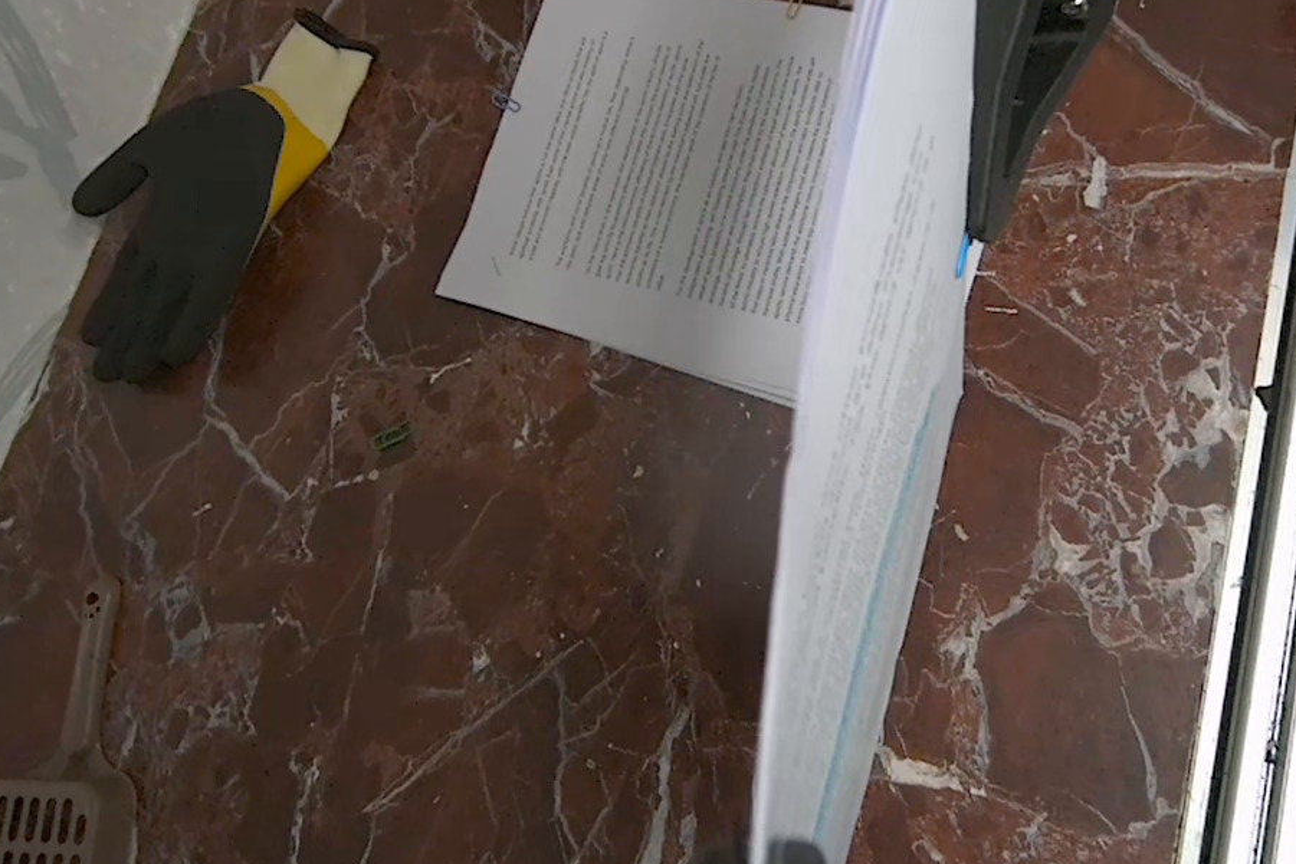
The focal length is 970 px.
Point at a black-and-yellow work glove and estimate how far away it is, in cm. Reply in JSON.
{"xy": [223, 155], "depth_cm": 60.0}
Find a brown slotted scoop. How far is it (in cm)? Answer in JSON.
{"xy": [51, 833], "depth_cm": 51.5}
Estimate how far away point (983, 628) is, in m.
0.460
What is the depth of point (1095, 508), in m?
0.462
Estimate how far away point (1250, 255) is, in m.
0.477
